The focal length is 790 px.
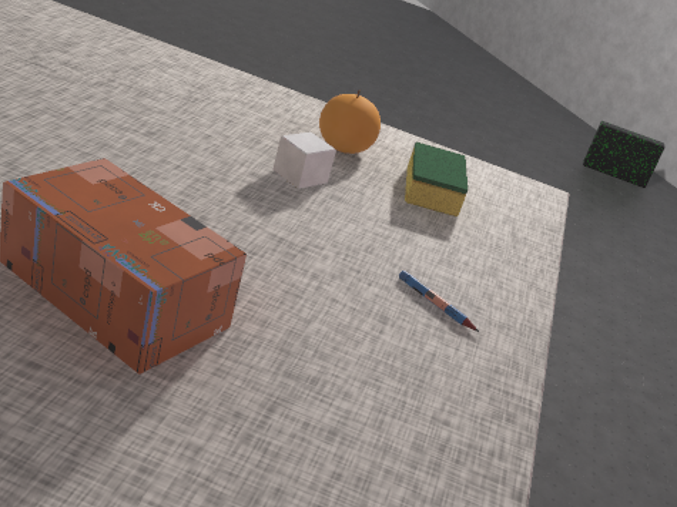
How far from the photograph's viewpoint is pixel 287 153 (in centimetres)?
84.5

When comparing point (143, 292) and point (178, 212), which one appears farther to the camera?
point (178, 212)

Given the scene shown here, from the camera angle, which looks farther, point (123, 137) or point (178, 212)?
point (123, 137)

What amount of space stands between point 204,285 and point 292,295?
129 mm

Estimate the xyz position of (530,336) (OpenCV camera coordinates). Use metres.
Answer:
(0.177, 0.077, 0.718)

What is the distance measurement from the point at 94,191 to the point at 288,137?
0.282 m

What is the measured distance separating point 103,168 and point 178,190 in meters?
0.147

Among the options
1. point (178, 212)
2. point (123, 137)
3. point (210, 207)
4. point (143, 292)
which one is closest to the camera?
point (143, 292)

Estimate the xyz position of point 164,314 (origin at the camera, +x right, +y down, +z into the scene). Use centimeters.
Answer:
(-11.7, 4.1, 54.6)

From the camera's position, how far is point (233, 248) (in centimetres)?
58.9

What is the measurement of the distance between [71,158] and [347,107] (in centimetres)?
30.7

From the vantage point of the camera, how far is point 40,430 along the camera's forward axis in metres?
0.501

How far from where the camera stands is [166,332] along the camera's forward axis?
558 mm

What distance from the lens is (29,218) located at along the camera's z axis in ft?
1.915

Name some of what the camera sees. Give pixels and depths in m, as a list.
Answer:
- sponge [436,180]: 0.867 m
- box [120,261]: 0.543 m
- cube [304,160]: 0.828 m
- pen [436,299]: 0.718 m

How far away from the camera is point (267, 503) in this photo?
0.493m

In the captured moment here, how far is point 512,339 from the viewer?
0.707 metres

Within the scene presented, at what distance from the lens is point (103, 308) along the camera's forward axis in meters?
0.561
